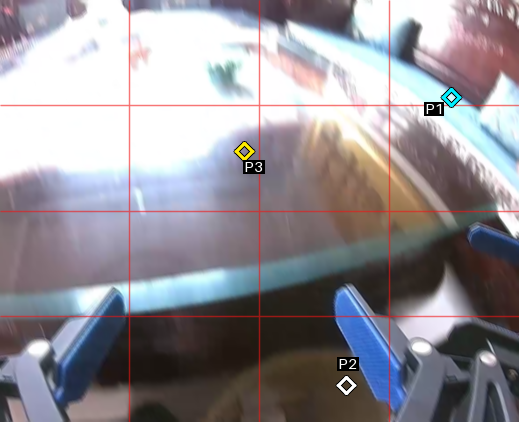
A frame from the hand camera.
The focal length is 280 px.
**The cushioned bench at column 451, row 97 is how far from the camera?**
It's roughly 39.1 inches from the lens.

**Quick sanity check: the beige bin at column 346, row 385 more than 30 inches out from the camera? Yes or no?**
no

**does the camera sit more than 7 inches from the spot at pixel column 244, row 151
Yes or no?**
yes

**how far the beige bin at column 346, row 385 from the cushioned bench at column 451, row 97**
Around 50.7 inches.

